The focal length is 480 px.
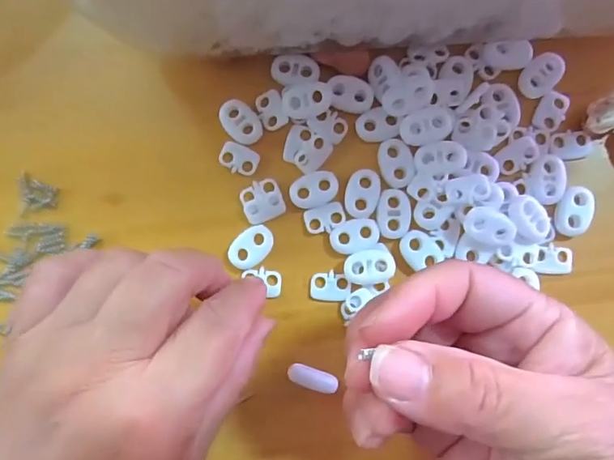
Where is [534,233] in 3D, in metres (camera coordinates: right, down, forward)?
(0.098, 0.002, 0.206)

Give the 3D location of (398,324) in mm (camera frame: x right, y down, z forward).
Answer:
(27, 27, 138)

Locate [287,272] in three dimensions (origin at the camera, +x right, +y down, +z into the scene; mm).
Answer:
(-9, 20, 219)

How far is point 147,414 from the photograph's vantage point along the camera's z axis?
5.46 inches

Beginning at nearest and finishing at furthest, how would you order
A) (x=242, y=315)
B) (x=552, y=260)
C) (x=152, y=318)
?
(x=152, y=318)
(x=242, y=315)
(x=552, y=260)

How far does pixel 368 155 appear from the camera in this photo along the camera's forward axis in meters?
0.218

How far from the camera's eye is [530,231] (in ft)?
0.674

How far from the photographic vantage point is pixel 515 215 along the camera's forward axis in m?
0.204

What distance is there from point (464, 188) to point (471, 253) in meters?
0.030

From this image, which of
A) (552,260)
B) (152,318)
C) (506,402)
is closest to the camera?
(506,402)

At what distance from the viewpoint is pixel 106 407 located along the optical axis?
0.454 feet

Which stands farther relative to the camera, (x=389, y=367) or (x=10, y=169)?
(x=10, y=169)

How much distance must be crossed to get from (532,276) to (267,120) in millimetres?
138

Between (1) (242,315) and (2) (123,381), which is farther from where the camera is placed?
(1) (242,315)

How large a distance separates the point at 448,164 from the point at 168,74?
138 millimetres

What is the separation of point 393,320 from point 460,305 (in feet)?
0.089

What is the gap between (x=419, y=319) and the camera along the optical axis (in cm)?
14.2

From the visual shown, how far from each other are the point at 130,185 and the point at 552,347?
0.619 feet

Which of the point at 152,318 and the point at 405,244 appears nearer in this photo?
the point at 152,318

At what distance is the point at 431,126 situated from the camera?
20.9cm

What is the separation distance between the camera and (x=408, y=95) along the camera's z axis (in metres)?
0.205

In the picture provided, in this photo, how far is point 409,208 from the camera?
0.214 metres

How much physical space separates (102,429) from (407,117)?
0.165 metres
